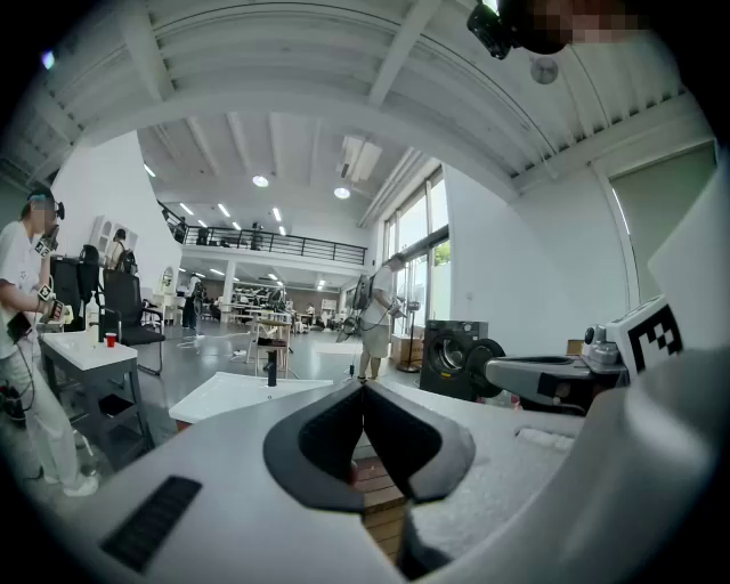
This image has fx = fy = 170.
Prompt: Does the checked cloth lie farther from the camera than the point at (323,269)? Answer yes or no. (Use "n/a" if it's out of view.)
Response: n/a

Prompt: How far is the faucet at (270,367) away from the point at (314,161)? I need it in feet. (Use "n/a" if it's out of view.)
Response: 20.2 feet.

